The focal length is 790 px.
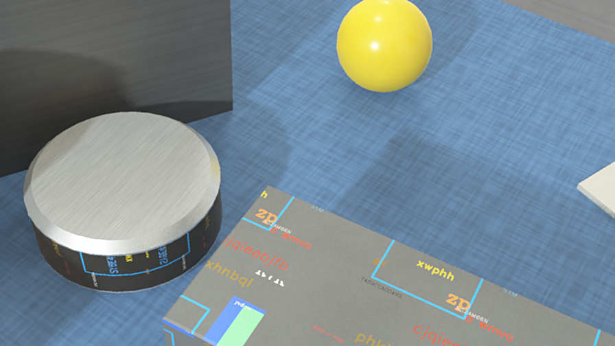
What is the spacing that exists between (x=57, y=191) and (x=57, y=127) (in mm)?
57

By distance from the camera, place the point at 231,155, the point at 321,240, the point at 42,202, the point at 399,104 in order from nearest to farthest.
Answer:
the point at 321,240, the point at 42,202, the point at 231,155, the point at 399,104

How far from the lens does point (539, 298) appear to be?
0.353 m

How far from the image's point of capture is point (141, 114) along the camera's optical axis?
0.371 meters

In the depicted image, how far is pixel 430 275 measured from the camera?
0.906 ft

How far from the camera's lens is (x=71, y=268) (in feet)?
1.091

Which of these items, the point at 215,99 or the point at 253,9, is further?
the point at 253,9

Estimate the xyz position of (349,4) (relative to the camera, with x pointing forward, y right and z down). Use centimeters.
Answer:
(50.1, 2.7, -10.7)

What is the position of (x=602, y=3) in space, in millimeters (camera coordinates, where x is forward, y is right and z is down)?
(864, 323, -186)

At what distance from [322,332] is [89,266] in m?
0.118

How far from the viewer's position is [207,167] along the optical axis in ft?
1.148

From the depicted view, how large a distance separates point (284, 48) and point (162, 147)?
0.137 meters

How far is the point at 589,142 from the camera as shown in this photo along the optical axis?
0.424m

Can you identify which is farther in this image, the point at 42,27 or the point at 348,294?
the point at 42,27

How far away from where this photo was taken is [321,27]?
483mm

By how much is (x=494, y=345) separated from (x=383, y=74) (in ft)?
0.626

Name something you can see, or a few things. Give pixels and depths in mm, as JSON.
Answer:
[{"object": "can", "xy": [125, 201], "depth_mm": 334}, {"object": "ball", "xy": [384, 44], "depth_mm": 406}]

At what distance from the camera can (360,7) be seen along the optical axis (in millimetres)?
419
